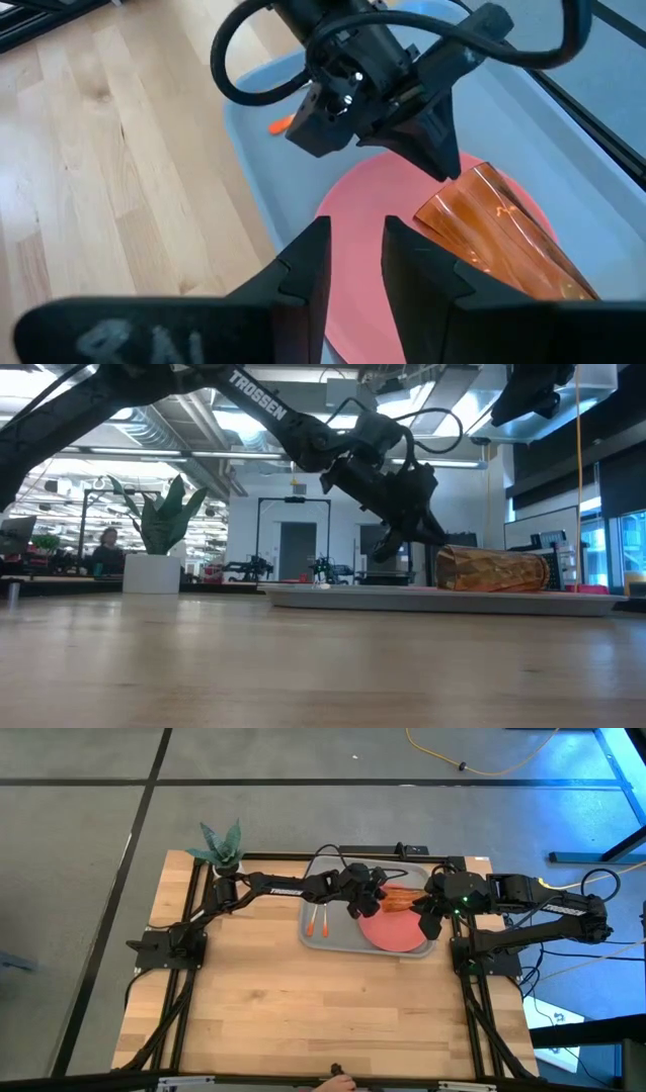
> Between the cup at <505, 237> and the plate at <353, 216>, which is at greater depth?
the plate
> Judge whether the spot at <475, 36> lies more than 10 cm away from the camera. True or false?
true
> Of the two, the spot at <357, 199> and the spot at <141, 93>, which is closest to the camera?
the spot at <357, 199>
